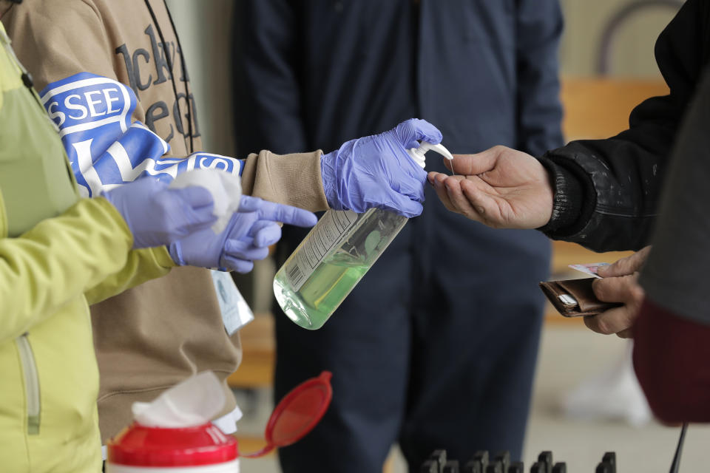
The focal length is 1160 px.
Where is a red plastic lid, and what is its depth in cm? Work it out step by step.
Location: (214, 440)
Endpoints: (108, 460), (328, 406)
Size in the image = √((328 - 108)² + (460 - 406)²) = 227 px
Physical size ≈ 18.8 cm
Depth = focal length × physical size / size in the image = 1160 × 18.8 / 227 = 96.1 cm
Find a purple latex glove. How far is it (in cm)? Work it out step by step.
Location: (240, 236)
Endpoints: (175, 261), (308, 211)
Size in the image = √((308 - 175)² + (261 - 211)²) = 142 px
Physical size ≈ 14.2 cm
Depth = focal length × physical size / size in the image = 1160 × 14.2 / 142 = 116.0 cm
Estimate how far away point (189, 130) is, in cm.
141.5
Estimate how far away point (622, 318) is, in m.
1.181
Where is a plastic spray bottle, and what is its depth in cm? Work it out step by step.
Location: (337, 257)
Endpoints: (285, 313), (441, 145)
Size in the image = √((441 - 285)² + (313 - 145)²) = 229 px
Physical size ≈ 26.1 cm
Depth = focal length × physical size / size in the image = 1160 × 26.1 / 229 = 132.2 cm
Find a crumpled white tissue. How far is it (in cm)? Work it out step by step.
Location: (183, 403)
Endpoints: (135, 420), (222, 390)
Size in the image = √((222 - 135)² + (420 - 390)²) = 92 px
Physical size ≈ 7.7 cm
Depth = focal length × physical size / size in the image = 1160 × 7.7 / 92 = 97.1 cm
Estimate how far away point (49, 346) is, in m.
1.056
